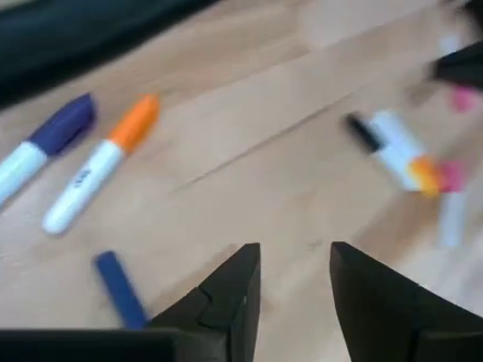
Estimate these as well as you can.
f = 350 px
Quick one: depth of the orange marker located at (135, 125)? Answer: Approximately 183 mm
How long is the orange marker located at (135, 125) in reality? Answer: Approximately 87 mm
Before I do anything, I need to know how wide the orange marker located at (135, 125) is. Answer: Approximately 12 mm
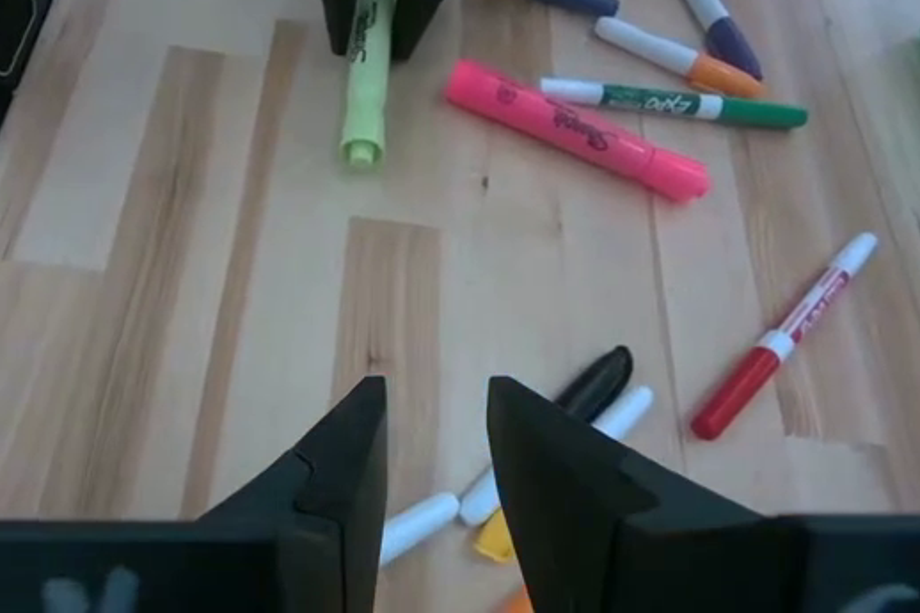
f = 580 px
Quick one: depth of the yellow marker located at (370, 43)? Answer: Approximately 249 mm
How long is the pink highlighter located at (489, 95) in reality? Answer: Approximately 120 mm
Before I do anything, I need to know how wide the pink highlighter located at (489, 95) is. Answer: Approximately 19 mm
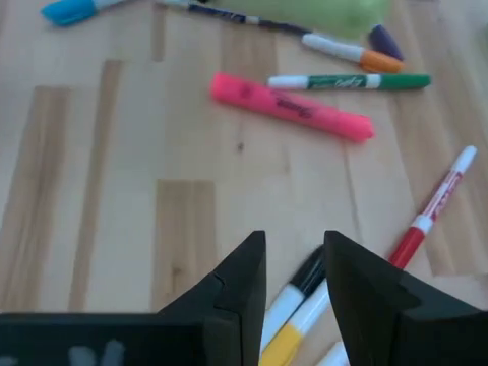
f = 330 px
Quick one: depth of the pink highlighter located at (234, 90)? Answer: Approximately 233 mm
